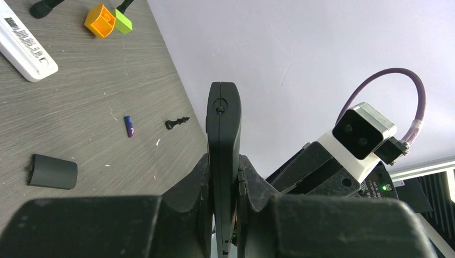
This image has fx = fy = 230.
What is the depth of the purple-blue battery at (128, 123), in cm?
47.1
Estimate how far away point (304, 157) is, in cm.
22.6
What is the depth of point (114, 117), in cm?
43.6
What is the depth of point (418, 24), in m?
0.67
